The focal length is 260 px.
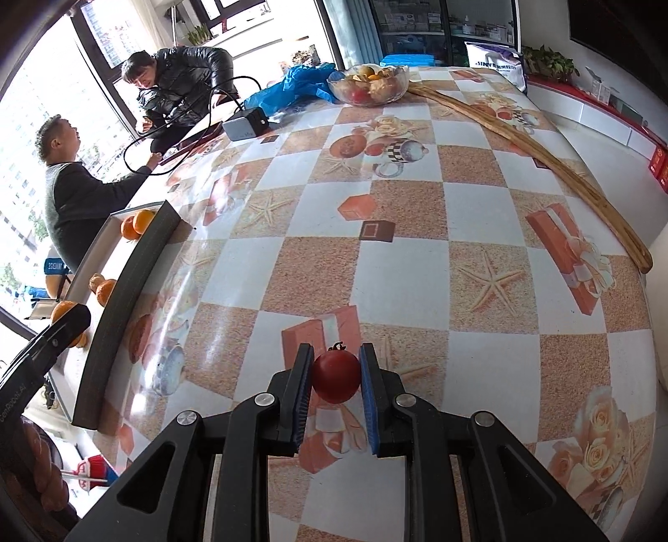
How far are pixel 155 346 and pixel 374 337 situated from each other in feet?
0.617

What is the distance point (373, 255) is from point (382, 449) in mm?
132

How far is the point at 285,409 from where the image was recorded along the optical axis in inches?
2.81

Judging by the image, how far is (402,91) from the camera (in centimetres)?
27.5

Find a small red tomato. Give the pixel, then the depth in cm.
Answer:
(336, 377), 10.1 cm

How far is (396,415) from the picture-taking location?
7.1 centimetres

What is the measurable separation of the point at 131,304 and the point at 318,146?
278 millimetres

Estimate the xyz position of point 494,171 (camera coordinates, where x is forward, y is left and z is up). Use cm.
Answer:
(18.8, -14.6, 10.4)

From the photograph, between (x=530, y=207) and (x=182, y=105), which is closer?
(x=530, y=207)

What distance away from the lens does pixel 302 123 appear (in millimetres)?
316

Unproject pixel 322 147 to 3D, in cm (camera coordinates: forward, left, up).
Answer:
(26.4, 1.6, 15.6)

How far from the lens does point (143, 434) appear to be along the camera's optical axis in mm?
143

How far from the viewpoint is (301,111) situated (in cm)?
34.8

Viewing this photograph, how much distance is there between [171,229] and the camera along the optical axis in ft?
0.858

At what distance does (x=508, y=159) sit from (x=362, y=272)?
19.5cm

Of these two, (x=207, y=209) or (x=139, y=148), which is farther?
(x=139, y=148)

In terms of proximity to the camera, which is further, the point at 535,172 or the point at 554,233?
the point at 535,172

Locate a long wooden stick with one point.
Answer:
(557, 164)

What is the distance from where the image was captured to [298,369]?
0.093 m
